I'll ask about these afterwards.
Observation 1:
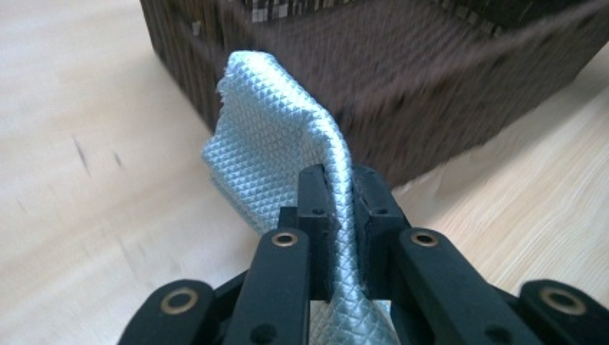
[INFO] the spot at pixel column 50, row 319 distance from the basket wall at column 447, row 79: 24.1 centimetres
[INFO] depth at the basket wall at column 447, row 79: 14.2 centimetres
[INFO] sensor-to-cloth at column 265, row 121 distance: 13.0 centimetres
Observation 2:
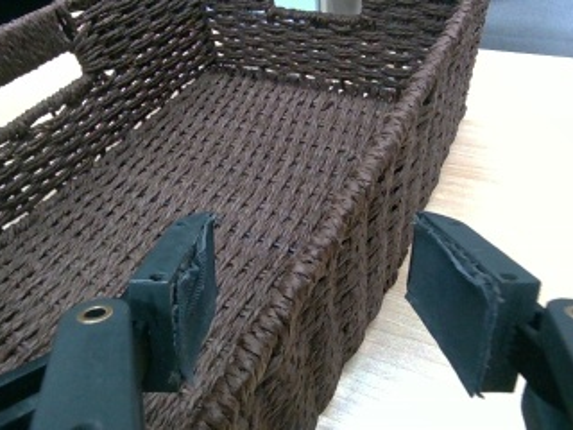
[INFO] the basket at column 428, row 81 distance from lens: 16.2 centimetres
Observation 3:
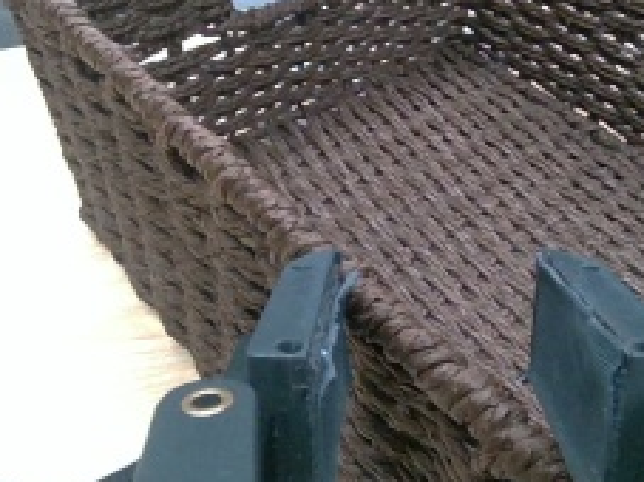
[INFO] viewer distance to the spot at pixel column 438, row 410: 9.4 centimetres
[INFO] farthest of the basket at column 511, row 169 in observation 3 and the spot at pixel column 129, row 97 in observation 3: the basket at column 511, row 169 in observation 3
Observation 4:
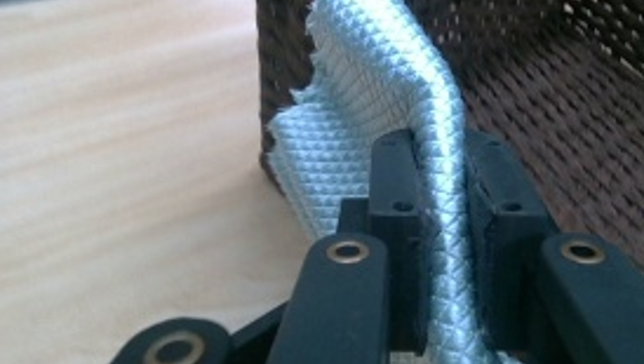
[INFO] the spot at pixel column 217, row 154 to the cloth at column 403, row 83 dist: 17.9 centimetres
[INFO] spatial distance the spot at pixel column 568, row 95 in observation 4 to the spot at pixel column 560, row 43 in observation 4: 5.3 centimetres
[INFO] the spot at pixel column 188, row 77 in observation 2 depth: 38.1 centimetres
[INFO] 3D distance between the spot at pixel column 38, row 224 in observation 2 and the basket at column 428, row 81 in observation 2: 27.3 centimetres
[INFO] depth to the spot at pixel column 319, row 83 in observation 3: 33.4 centimetres
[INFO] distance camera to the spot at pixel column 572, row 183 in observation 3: 29.9 centimetres
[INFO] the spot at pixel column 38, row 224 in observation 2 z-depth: 27.8 centimetres
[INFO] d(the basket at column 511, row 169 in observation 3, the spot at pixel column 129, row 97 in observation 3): 19.9 centimetres
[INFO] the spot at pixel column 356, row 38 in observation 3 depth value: 33.4 centimetres
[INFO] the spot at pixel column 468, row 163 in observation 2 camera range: 28.8 centimetres
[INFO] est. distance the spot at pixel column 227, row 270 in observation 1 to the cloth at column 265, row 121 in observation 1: 11.1 centimetres
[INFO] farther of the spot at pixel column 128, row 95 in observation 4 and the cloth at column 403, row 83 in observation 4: the spot at pixel column 128, row 95 in observation 4
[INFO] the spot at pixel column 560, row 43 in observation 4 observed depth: 32.9 centimetres
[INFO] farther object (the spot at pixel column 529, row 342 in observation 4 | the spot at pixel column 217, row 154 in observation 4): the spot at pixel column 217, row 154 in observation 4
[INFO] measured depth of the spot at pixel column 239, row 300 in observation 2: 22.0 centimetres
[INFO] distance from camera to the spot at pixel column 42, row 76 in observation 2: 44.5 centimetres
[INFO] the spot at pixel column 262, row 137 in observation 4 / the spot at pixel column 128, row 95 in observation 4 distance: 8.0 centimetres
